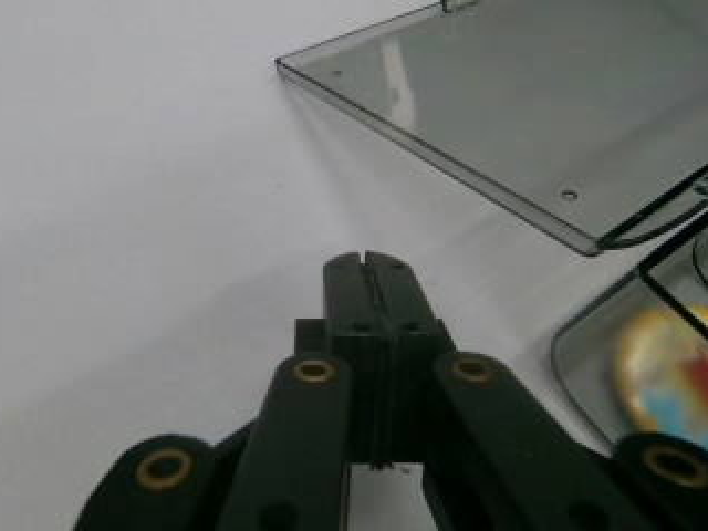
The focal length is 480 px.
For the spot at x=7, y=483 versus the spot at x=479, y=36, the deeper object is the spot at x=479, y=36.
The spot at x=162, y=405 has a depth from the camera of 4 inches.
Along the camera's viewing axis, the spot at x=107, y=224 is 5 inches out.
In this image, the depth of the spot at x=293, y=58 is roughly 7 inches.
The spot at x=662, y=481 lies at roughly 2 inches from the camera.
